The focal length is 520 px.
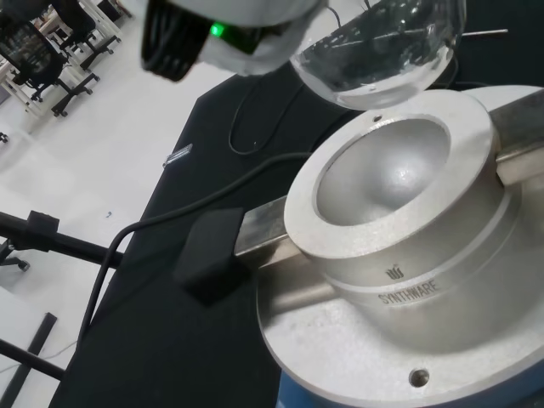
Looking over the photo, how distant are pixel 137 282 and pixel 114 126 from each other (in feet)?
13.138

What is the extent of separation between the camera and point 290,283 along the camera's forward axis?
0.679ft

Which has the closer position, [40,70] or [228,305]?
[228,305]

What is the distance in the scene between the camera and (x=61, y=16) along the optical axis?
6153mm

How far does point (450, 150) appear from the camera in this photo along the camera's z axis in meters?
0.163

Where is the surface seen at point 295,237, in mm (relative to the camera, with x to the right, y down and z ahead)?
(7, 11, 180)

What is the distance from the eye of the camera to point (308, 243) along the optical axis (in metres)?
0.173

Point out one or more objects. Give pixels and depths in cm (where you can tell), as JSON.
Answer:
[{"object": "bowl-shaped hollow", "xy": [388, 173], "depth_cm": 19.2}, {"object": "small clear round-bottom flask", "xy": [378, 47]}]

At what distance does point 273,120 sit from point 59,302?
7.345 ft

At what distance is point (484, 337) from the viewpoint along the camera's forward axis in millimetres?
145

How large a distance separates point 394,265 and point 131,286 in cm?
38.6

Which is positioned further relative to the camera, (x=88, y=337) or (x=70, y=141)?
(x=70, y=141)

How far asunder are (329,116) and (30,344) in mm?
2215

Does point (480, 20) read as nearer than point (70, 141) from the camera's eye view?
Yes

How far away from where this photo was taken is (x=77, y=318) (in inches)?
88.61

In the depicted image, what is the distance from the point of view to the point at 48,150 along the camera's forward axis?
4.960 metres

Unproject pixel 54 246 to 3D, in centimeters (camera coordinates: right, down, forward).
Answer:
(-22.8, 4.4, 54.4)

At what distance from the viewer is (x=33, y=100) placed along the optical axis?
6.492m
